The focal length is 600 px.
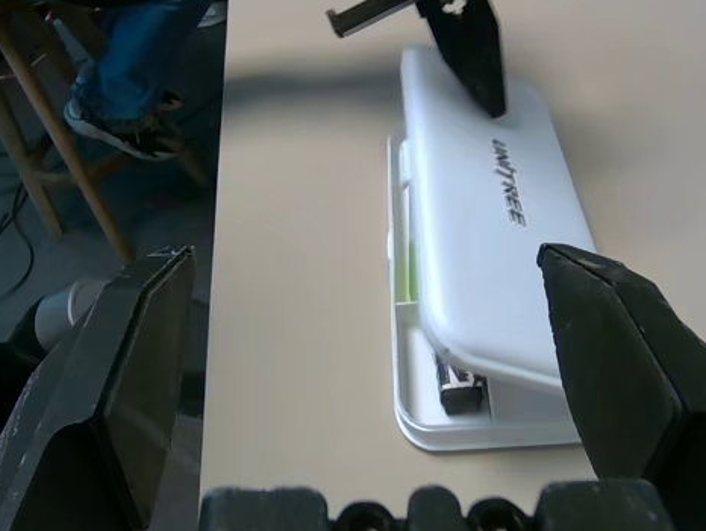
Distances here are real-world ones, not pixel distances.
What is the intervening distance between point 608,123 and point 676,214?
78 mm

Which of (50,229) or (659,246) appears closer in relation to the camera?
(659,246)

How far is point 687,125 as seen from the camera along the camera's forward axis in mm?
329

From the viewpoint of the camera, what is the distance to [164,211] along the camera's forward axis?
5.056 ft

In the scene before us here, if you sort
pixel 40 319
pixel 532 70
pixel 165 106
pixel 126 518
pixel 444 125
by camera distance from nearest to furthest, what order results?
pixel 126 518, pixel 444 125, pixel 532 70, pixel 40 319, pixel 165 106

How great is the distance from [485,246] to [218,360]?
136 mm

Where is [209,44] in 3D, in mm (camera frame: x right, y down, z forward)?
(-487, -750, 1958)

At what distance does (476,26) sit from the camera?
28.8 cm

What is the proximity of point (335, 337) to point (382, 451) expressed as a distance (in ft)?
0.20

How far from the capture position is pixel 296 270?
0.31 m

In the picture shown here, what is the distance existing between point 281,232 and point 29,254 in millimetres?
1494

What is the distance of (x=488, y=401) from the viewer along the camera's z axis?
0.24 meters

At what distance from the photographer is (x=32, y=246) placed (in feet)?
5.22

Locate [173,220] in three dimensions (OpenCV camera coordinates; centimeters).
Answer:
(-46.4, -11.6, 151.3)

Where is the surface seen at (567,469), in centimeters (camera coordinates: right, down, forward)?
(7.8, 7.4, 22.4)

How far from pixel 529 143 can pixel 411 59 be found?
73 millimetres

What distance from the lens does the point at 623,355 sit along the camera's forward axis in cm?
9.3

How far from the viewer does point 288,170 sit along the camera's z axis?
1.209 feet

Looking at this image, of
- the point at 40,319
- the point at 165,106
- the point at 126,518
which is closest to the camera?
the point at 126,518

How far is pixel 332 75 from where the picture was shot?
43.1 cm

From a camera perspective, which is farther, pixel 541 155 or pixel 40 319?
pixel 40 319

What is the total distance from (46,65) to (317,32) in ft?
4.05

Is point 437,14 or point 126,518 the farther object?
point 437,14
